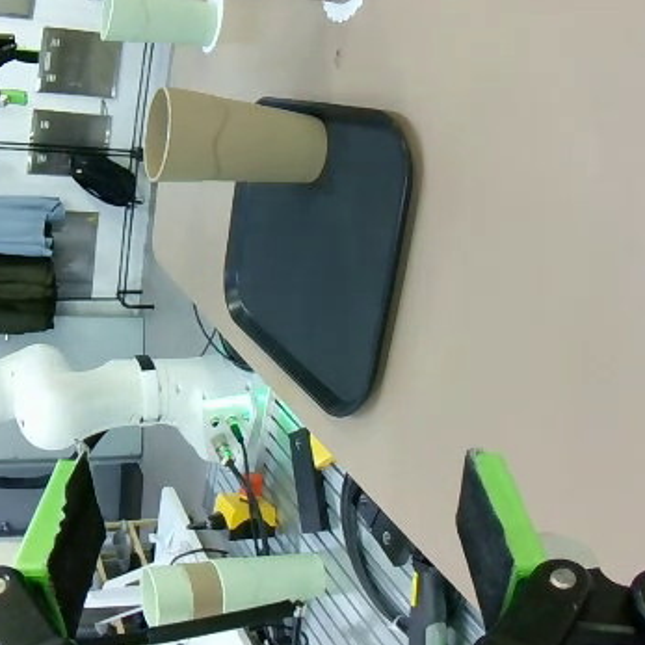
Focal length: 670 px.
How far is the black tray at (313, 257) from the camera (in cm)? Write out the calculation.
Real size ≈ 26.6 cm
Opposite edges: (296, 382), (335, 104)
Apparent size = √((335 − 296)² + (382 − 104)²) = 281 px
Depth = focal length × real size ÷ apparent size = 670 × 26.6 ÷ 281 = 63.4 cm
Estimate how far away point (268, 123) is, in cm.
59.1
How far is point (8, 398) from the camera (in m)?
0.99
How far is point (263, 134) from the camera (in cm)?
58.7
